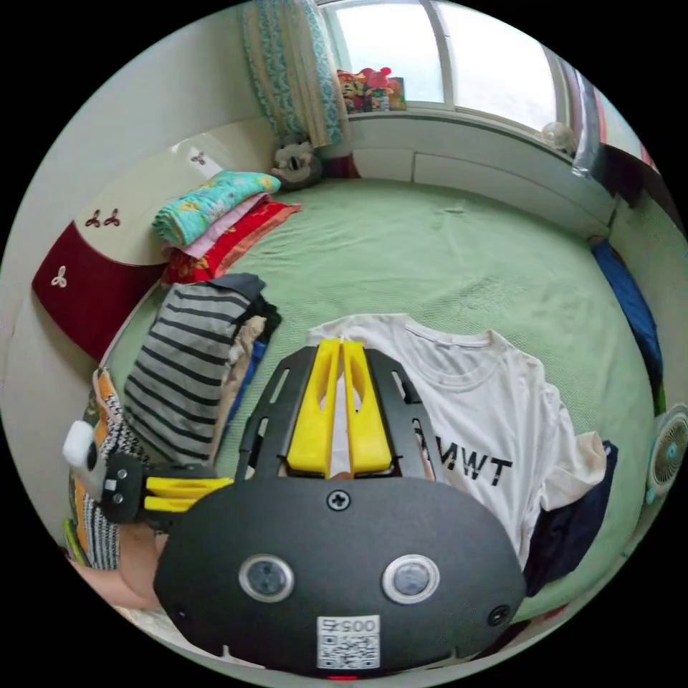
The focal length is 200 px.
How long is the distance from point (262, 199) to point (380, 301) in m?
0.78

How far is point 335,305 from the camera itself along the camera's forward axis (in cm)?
45.6

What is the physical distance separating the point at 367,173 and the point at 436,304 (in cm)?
115.5

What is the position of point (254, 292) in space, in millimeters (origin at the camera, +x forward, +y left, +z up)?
(333, 167, 100)

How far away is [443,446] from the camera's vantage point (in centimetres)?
27.3

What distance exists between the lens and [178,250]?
58.2 cm

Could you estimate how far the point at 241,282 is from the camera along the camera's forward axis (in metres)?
0.32

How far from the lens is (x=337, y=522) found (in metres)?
0.04

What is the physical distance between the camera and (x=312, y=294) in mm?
490

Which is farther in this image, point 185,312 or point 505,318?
point 505,318

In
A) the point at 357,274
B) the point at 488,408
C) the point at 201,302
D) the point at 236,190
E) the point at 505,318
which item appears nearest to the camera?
the point at 488,408

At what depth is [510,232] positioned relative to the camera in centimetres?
57.6

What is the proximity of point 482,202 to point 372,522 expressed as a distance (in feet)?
4.22

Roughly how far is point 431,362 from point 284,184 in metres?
1.35

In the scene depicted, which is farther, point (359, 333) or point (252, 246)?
point (252, 246)

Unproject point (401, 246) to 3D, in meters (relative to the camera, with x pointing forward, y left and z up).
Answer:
(0.562, -0.170, 0.316)

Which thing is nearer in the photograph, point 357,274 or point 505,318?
point 505,318

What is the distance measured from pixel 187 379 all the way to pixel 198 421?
7.4 centimetres

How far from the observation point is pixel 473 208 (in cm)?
70.3

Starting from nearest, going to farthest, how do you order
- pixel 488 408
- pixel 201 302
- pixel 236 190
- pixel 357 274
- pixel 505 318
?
pixel 488 408
pixel 201 302
pixel 505 318
pixel 357 274
pixel 236 190

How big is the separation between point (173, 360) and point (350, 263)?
0.49 metres

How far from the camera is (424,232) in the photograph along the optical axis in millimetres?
600

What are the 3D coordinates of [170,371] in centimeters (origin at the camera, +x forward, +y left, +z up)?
(28.0, 32.2, -4.3)
